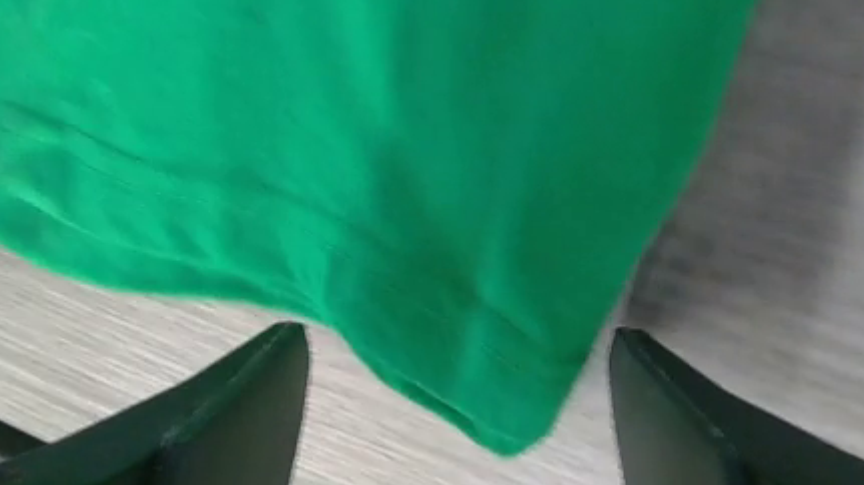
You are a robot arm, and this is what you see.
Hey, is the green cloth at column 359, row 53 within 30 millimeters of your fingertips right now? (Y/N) N
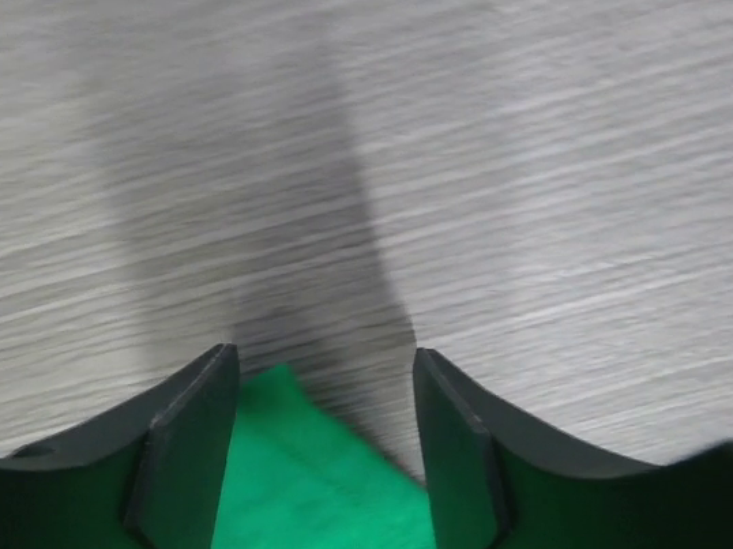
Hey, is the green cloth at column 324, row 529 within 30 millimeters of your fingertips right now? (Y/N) N
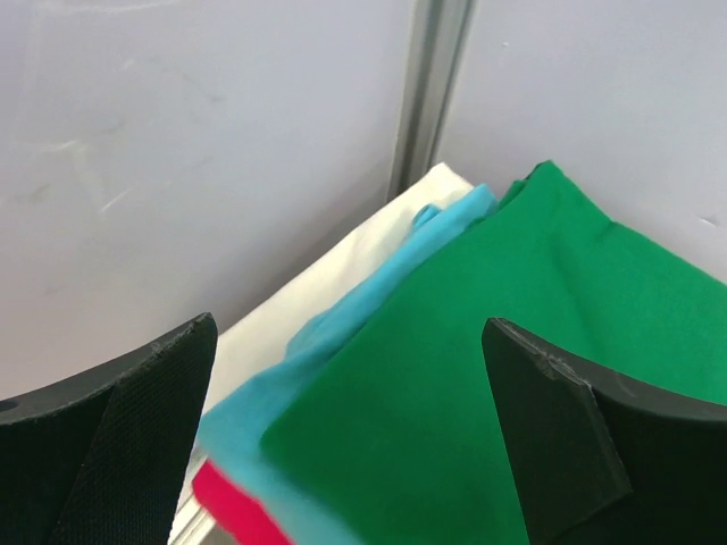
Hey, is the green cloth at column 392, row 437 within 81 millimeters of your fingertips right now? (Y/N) Y
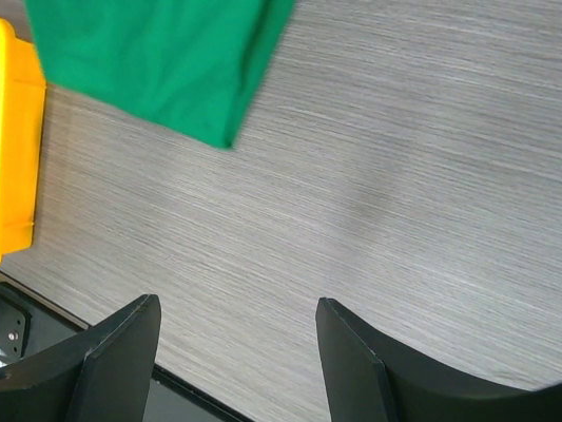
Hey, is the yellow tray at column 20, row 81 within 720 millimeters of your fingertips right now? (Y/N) Y
